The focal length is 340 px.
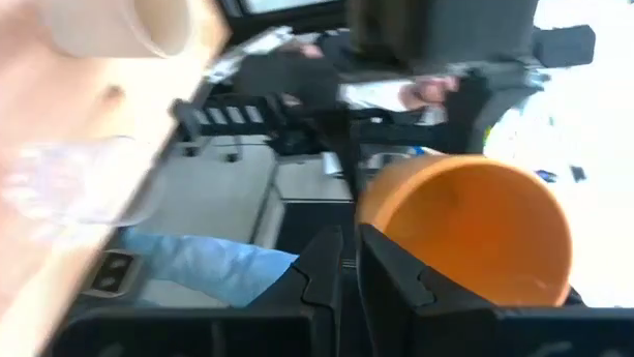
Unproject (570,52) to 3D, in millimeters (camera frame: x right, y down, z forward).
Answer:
(127, -63, 166)

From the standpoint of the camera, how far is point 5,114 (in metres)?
0.262

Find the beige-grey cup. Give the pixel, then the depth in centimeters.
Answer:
(130, 23), 25.3 centimeters

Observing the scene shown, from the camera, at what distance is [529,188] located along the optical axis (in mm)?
119

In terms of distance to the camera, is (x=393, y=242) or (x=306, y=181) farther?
(x=306, y=181)

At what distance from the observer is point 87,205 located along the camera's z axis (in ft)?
1.067

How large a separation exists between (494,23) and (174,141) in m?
0.409

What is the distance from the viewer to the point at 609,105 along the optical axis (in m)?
3.160

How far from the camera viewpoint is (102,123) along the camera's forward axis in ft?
1.124

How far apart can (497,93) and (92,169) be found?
0.356 metres

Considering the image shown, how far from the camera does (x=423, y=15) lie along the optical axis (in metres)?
0.118

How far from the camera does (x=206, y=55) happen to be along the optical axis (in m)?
0.511

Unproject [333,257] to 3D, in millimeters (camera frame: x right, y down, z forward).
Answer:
(4, 19, 79)

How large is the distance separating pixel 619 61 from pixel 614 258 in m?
1.991

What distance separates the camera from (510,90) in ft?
0.578

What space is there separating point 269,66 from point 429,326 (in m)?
0.139

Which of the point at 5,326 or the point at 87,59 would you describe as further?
the point at 87,59

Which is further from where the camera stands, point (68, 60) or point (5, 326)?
point (68, 60)
